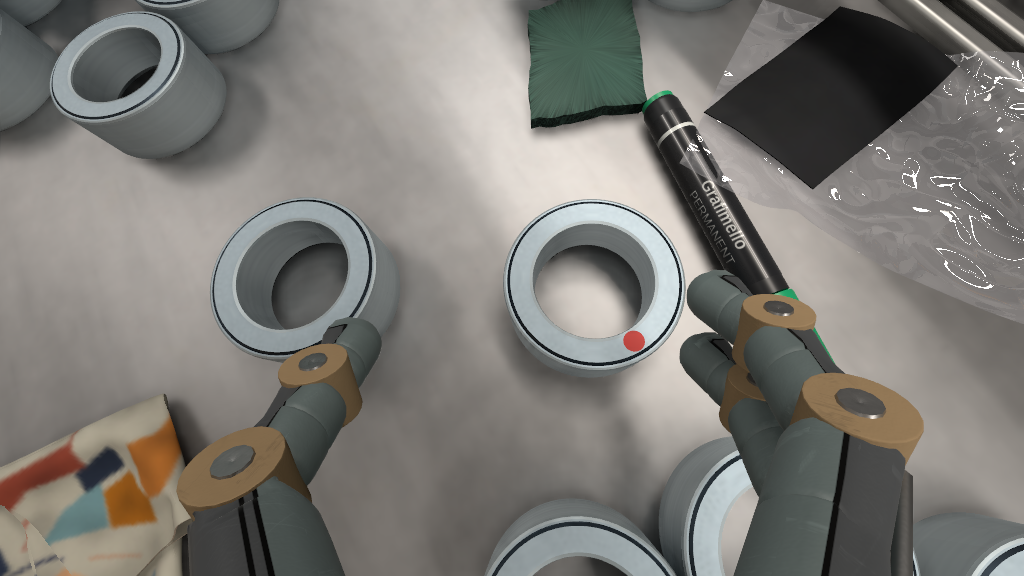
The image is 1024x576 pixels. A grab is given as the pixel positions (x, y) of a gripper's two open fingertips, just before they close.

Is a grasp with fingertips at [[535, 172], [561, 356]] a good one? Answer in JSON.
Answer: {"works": false, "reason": "finger_hits_object"}

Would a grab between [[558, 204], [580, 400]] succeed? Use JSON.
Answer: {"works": true}

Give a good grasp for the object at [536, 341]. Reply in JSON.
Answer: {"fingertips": [[489, 259], [693, 331]]}

